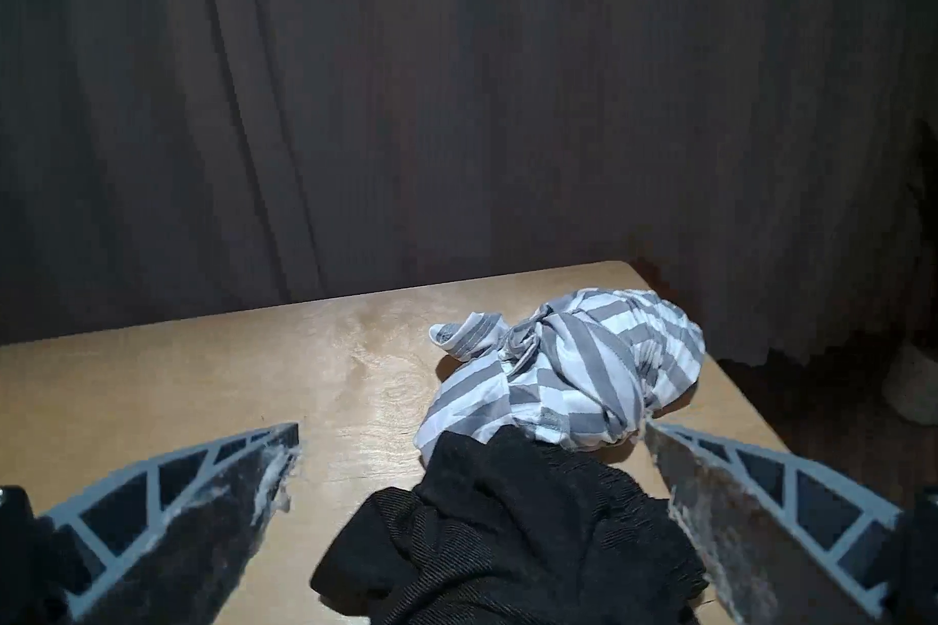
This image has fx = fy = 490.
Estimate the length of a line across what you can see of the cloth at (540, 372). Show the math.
Real size ≈ 21.2 cm
Endpoints: (446, 380), (702, 359)
Size in the image = √((702 − 446)² + (380 − 359)²) = 257 px
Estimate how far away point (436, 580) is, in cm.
19.8
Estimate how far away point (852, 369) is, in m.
1.486
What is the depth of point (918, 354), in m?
1.208
